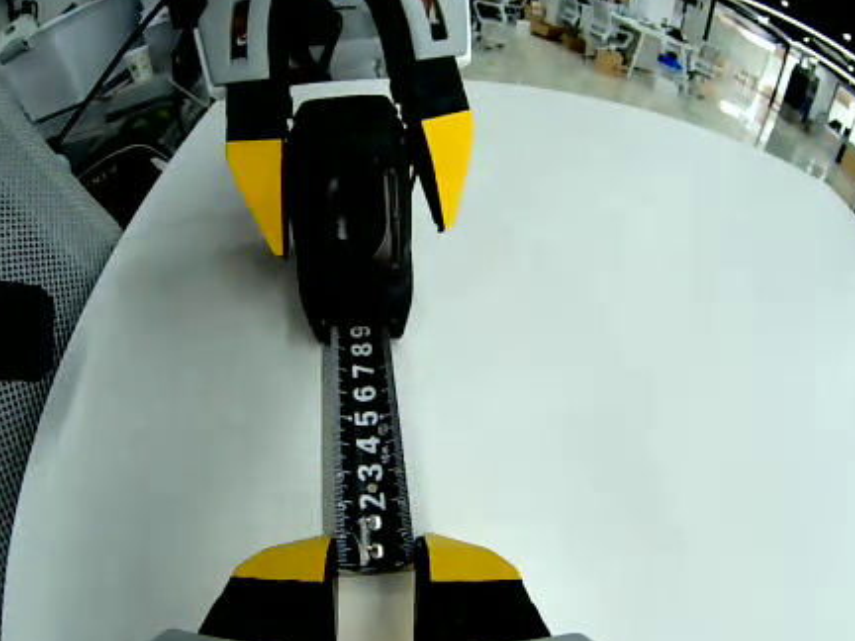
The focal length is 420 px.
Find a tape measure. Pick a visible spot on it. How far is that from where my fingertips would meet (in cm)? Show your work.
Where the fingertips would meet: at (389, 522), depth ≈ 12.5 cm
Tape measure: at (375, 539), depth ≈ 11.4 cm
Ahead = object depth − fingertip depth = 11.4 − 12.5 = -1.1 cm
Right of the fingertips ≈ -0.4 cm
Down from the fingertips ≈ 0.0 cm
Straight-line distance = √(ahead² + right² + down²) = √((-1.1)² + (-0.4)² + 0.0²) = 1.2 cm
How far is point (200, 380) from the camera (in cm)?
17.1
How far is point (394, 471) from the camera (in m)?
0.130
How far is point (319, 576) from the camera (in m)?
0.079
